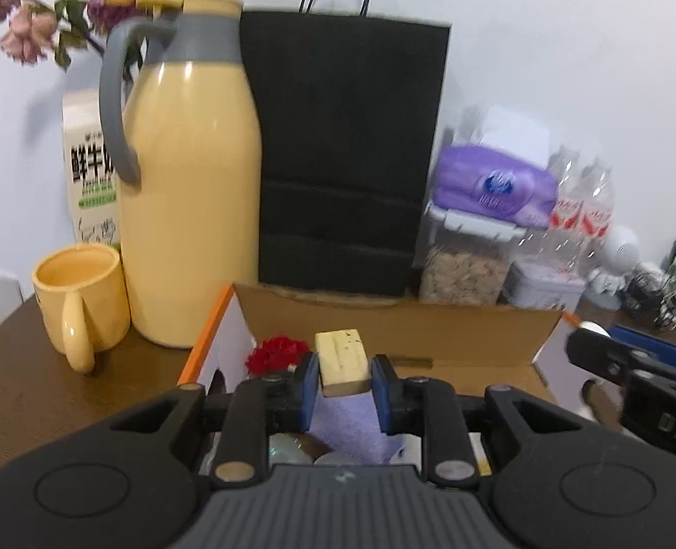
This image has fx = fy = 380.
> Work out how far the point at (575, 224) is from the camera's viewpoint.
Approximately 46.7 cm
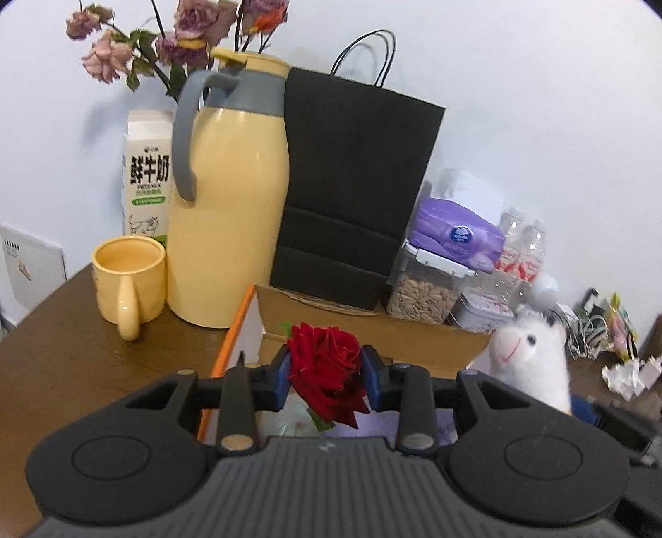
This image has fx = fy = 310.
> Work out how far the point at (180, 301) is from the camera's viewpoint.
Approximately 34.0 cm
